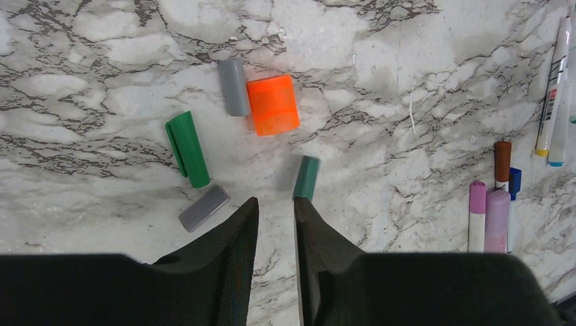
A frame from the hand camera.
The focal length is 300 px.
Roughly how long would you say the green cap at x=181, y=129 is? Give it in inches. It's 1.6 inches long.
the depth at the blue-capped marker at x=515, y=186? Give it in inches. It's roughly 11.2 inches from the lens.
